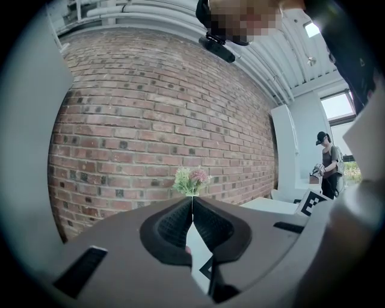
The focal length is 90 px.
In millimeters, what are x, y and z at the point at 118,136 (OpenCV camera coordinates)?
(-365, -78, 379)

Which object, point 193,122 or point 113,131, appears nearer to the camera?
point 113,131

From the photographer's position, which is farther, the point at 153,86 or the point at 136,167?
the point at 153,86

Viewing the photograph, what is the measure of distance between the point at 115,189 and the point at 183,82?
78.7 cm

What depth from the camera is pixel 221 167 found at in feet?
2.048

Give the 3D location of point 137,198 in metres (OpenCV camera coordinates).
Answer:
(-0.273, 0.229, 0.388)

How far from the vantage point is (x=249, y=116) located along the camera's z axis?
876 millimetres

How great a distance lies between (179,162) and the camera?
1.647 feet

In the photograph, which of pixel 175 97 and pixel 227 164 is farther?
pixel 227 164

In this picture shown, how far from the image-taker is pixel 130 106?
0.413 m

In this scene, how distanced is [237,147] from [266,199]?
644 millimetres

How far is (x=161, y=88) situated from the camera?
49.5cm

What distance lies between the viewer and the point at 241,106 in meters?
0.831

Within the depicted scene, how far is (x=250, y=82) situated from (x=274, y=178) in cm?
151.0

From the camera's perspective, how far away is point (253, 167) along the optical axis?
0.809 meters

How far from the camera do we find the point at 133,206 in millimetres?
374

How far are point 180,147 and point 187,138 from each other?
0.066m
